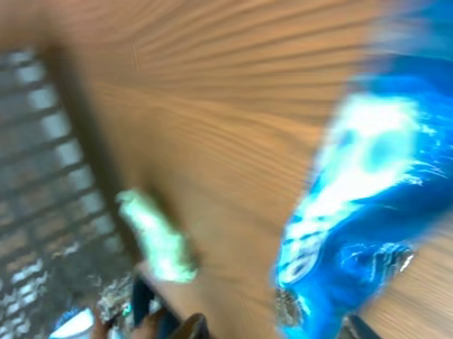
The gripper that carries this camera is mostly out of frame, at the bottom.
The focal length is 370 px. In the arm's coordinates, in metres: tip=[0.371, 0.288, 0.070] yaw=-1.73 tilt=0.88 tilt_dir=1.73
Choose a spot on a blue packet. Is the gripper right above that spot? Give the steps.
Blue packet: at (388, 213)
Going straight down, the gripper lands at: (412, 223)
Error right in the picture ≈ -0.008 m
Error up in the picture ≈ 0.003 m
Picture right, in the arm's axes = (cos(yaw), sin(yaw)) = (cos(-1.73), sin(-1.73)) = (-0.159, -0.987)
Picture up, in the arm's axes = (-sin(yaw), cos(yaw)) = (0.987, -0.159)
Move = error right * picture right + error up * picture up = -0.008 * (-0.159, -0.987) + 0.003 * (0.987, -0.159) = (0.004, 0.007) m
Goal = tip + move = (0.371, 0.288) + (0.004, 0.007) = (0.375, 0.295) m
Distance to move = sqrt(0.004^2 + 0.007^2) = 0.008 m
Lined up (within 0.02 m)? 0.008 < 0.02, so yes
